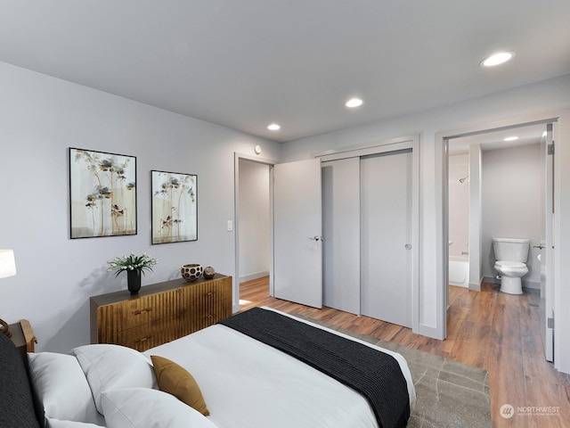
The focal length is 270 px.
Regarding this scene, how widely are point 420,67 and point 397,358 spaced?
209 cm

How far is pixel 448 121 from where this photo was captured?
2832 millimetres

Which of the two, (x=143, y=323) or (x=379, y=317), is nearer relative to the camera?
(x=143, y=323)

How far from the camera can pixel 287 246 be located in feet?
13.6

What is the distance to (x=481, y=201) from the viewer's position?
192 inches

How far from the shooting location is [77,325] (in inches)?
92.4

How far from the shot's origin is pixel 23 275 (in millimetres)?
2080

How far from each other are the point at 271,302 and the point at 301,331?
2.34 m

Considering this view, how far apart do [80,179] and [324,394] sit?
8.31 ft

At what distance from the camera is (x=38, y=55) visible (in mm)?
1908

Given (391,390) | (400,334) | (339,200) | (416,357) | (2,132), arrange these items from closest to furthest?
1. (391,390)
2. (2,132)
3. (416,357)
4. (400,334)
5. (339,200)

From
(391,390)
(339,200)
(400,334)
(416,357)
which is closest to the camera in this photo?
(391,390)

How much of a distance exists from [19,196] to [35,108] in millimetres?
713

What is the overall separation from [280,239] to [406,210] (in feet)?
6.21

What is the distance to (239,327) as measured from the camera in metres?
1.91

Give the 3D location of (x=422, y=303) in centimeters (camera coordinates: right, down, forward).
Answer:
(154, 100, 301)

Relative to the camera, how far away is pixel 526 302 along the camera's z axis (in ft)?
13.0

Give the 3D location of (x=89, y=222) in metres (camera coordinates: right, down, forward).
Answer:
(-1.75, 0.08, 2.40)

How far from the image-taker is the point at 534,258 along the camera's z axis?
4.62 m

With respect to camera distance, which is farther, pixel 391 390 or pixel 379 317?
pixel 379 317

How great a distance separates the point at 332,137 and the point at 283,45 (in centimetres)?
212

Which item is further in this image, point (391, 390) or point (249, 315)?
point (249, 315)

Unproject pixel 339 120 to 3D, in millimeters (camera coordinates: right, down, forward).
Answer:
(680, -1156, 3328)
